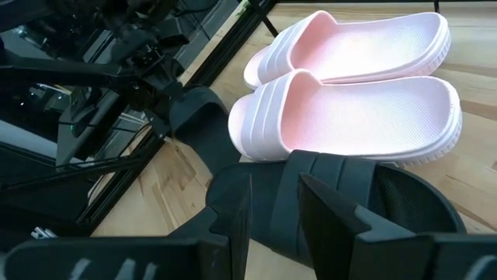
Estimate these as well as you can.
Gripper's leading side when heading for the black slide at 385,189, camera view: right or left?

right

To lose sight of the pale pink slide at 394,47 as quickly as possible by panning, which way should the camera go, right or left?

left

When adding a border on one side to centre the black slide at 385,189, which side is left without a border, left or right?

left

